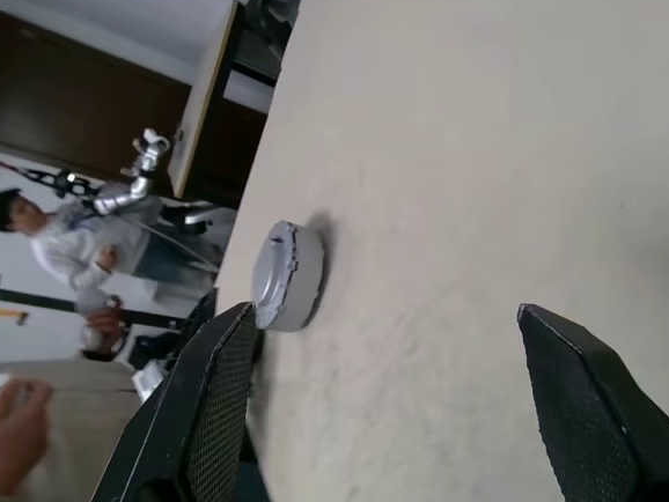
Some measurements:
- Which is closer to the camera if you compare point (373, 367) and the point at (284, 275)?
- Point (373, 367).
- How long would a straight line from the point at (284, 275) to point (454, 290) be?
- 6.3 inches.
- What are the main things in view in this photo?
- A pale tabletop, a round grey part, black gripper fingers, people and a robotic arm.
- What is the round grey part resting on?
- The round grey part is on the pale tabletop.
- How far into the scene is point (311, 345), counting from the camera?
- 13.2 inches.
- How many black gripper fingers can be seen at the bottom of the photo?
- There are two black gripper fingers.
